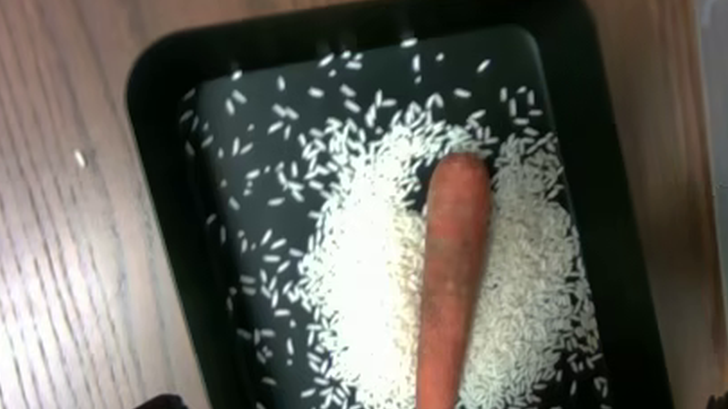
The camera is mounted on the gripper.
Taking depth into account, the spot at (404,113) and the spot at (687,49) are 16 cm apart.
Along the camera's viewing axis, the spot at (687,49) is 29 cm out.
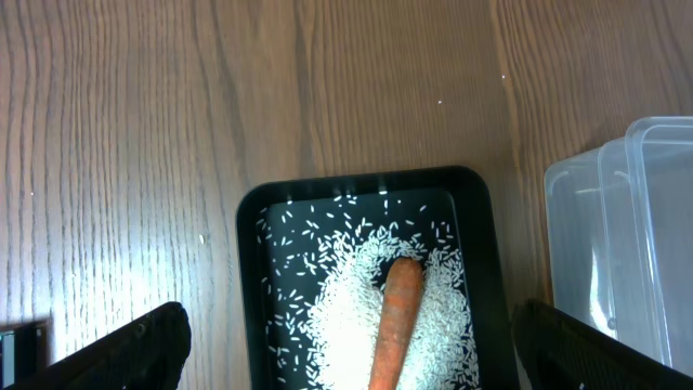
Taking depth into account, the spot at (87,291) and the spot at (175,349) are 21 cm apart.
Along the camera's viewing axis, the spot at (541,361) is 8 cm out.
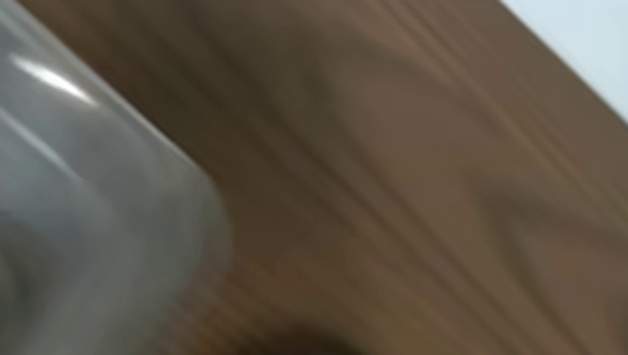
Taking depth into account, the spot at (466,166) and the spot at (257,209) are 11 cm apart.
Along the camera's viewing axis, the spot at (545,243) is 37 cm out.
